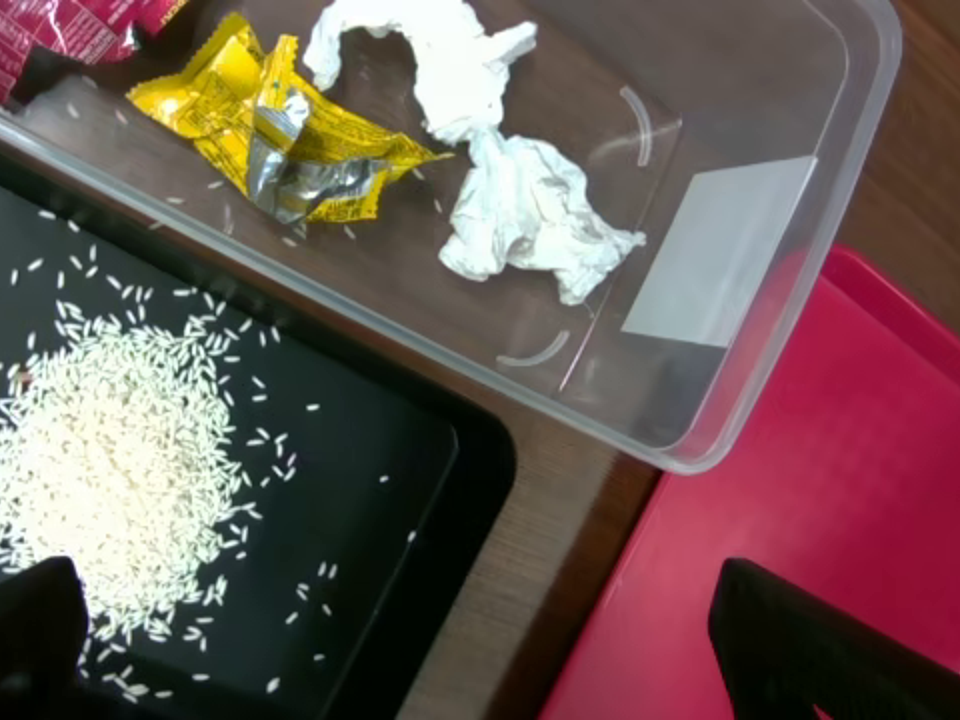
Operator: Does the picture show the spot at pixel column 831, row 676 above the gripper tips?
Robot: No
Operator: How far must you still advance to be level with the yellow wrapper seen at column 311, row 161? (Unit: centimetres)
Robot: 17.8 centimetres
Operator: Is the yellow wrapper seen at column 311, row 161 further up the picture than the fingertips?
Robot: Yes
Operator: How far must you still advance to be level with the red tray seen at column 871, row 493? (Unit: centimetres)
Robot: 23.4 centimetres
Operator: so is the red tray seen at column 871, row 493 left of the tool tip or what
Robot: No
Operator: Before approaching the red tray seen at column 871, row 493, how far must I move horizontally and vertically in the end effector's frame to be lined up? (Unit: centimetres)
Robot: 27.3 centimetres to the right / 16.2 centimetres down
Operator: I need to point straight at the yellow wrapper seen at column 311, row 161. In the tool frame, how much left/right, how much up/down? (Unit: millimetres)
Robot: 34 millimetres to the left / 33 millimetres up
